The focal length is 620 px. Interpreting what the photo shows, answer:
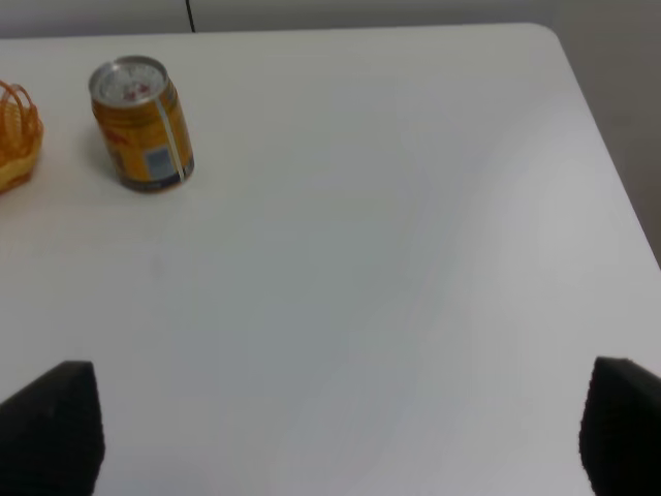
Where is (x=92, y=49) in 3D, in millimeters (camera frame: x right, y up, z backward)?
(-248, 214, -663)

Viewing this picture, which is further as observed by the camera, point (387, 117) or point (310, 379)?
point (387, 117)

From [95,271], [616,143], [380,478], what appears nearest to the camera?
[380,478]

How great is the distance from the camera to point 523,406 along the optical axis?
1.299 ft

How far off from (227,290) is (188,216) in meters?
0.09

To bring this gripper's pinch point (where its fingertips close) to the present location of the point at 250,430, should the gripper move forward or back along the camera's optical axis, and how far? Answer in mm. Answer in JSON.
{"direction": "forward", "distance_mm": 273}

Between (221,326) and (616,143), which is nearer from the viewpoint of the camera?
(221,326)

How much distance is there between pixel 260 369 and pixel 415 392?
0.10 meters

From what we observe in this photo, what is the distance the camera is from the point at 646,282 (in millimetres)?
451

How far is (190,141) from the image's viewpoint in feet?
1.87

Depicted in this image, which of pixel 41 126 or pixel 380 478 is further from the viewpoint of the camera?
pixel 41 126

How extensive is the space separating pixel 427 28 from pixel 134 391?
473mm

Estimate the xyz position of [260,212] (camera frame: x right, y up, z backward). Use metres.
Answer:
(-0.055, 0.032, -0.510)

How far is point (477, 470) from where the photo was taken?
1.219 ft

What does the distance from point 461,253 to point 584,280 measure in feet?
0.29

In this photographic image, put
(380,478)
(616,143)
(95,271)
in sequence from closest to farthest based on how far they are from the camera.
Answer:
(380,478)
(95,271)
(616,143)

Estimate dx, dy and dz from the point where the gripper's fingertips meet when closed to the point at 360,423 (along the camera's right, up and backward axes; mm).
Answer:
(16, -77, -273)

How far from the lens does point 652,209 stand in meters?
0.97

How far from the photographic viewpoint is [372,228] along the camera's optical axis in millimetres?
495

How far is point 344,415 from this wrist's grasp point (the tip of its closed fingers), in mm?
286

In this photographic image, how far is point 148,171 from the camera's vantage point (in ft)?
1.64

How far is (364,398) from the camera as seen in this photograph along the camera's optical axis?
1.325 feet

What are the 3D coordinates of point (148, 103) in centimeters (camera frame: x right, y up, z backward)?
(-13.1, 10.8, -45.7)

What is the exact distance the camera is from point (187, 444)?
0.39 m

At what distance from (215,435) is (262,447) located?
3.2 cm

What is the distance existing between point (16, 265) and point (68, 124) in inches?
6.53

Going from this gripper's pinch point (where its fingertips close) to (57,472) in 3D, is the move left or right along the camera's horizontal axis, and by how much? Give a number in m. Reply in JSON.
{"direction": "left", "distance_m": 0.045}
